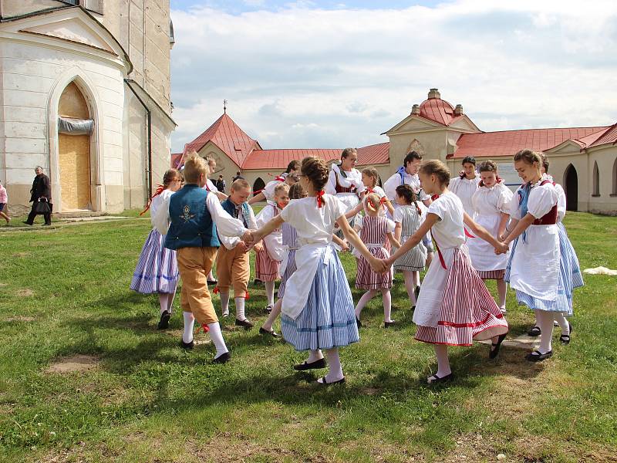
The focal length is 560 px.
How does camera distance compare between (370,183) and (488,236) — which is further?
(370,183)

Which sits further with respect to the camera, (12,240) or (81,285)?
(12,240)

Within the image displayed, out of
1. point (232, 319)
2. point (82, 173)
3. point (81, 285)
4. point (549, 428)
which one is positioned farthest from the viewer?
point (82, 173)

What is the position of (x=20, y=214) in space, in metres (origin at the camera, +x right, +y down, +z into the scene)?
(-9.83, -0.57, 19.16)

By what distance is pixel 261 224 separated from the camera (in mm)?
7680

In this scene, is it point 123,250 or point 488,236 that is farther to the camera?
point 123,250

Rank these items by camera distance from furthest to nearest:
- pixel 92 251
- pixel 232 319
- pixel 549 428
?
pixel 92 251
pixel 232 319
pixel 549 428

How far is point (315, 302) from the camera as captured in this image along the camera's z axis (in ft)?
14.9

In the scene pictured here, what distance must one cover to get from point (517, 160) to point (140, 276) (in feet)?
14.7

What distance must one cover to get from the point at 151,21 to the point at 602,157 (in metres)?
24.6

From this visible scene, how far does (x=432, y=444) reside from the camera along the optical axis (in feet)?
11.8

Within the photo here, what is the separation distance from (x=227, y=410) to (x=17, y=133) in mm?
17708

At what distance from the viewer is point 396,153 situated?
40906 millimetres

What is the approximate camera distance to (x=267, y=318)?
23.1 ft

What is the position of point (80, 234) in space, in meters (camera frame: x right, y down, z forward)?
(-5.83, 0.09, 14.35)

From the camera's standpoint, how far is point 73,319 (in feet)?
22.1

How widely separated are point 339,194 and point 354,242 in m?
4.33

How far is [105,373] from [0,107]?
652 inches

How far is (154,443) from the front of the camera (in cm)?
365

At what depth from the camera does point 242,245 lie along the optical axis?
6199 millimetres

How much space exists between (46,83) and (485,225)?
55.1 ft

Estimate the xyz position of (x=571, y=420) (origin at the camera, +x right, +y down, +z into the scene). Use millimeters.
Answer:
(1790, 1291, 3828)

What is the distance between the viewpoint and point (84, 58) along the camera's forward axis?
20031mm
